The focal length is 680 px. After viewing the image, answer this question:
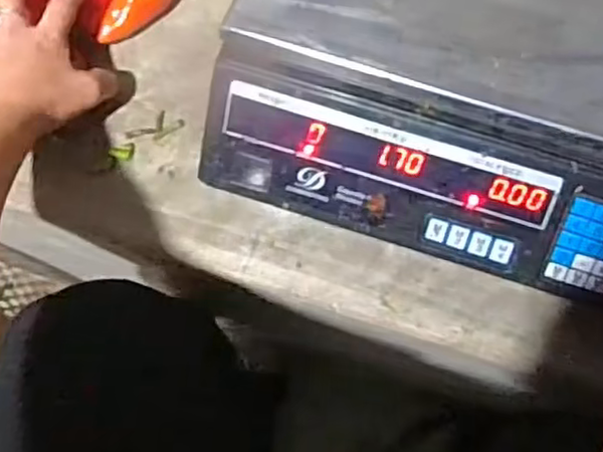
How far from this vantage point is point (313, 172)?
0.479 m

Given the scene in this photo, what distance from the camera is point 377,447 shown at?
854 millimetres

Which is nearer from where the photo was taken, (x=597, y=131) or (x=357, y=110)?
(x=597, y=131)

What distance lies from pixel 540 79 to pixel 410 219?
130mm

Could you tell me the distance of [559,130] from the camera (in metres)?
0.410

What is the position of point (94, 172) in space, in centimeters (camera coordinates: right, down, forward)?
(-15.8, -4.3, 54.4)

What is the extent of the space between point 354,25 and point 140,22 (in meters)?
0.214

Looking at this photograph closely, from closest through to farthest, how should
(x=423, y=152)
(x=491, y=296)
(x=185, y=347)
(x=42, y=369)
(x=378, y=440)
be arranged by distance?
(x=423, y=152) → (x=491, y=296) → (x=42, y=369) → (x=185, y=347) → (x=378, y=440)

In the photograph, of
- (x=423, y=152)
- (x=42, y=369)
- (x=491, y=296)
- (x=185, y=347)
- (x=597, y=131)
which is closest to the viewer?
(x=597, y=131)

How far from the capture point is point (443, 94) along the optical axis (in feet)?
1.396

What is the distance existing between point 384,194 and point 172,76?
0.697ft

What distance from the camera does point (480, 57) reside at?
424 millimetres

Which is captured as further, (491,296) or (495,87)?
(491,296)

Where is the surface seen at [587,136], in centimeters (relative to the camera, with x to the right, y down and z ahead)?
(17.8, -5.6, 40.4)

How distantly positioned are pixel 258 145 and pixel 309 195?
0.050 meters

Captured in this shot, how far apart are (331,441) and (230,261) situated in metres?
0.440

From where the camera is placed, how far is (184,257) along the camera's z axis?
0.520m

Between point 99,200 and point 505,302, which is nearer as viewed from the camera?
point 505,302

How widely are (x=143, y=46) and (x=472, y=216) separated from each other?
307 millimetres

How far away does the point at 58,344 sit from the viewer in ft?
1.831

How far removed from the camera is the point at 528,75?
0.418m

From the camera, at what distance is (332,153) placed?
47.0 centimetres

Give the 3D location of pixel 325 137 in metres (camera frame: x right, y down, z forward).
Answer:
(0.017, -0.062, 0.467)
